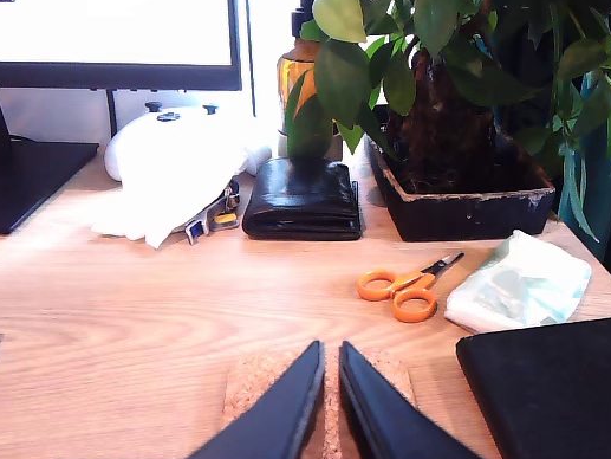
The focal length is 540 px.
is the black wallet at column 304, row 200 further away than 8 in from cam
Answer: yes
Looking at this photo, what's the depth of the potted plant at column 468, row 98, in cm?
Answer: 39.2
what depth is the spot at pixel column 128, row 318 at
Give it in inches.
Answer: 13.6
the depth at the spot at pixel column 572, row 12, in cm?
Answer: 35.4
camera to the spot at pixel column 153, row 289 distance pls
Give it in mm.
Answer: 372
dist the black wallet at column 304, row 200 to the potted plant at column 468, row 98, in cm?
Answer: 14.4
